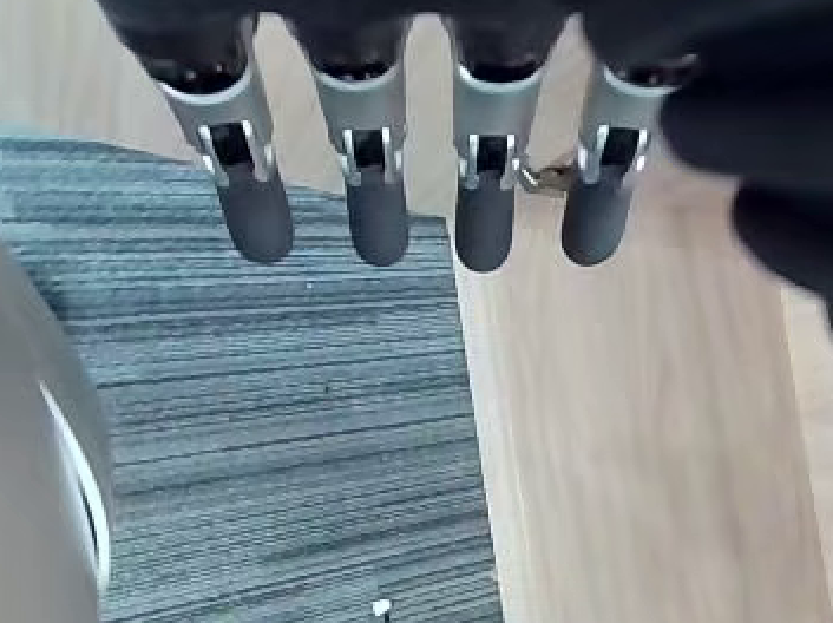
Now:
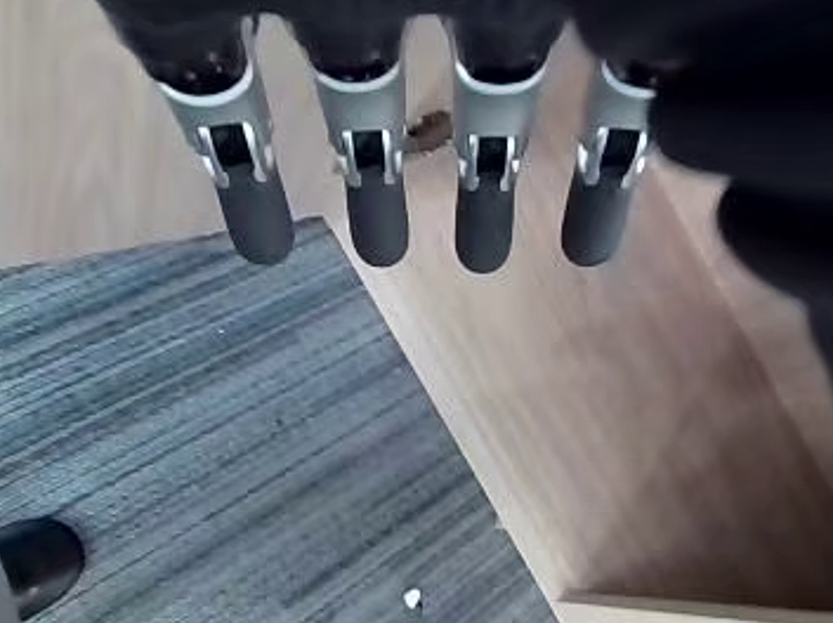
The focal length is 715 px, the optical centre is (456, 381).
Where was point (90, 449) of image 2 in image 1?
[148, 343]
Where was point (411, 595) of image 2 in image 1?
[381, 604]
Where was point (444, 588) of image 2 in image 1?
[416, 611]
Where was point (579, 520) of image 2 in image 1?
[572, 600]
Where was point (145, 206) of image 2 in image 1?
[288, 142]
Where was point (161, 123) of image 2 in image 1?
hidden
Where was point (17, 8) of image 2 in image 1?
out of view
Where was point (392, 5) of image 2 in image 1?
on the gripper
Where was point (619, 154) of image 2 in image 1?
on the gripper
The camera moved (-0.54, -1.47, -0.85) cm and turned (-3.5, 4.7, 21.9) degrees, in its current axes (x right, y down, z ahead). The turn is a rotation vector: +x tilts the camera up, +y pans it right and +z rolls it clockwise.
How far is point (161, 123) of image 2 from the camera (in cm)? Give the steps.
In image 1: hidden, so can't triangulate
Estimated depth ≈ 39.9 cm
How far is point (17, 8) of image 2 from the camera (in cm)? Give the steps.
In image 1: out of view, so can't triangulate
Estimated depth ≈ 27.9 cm
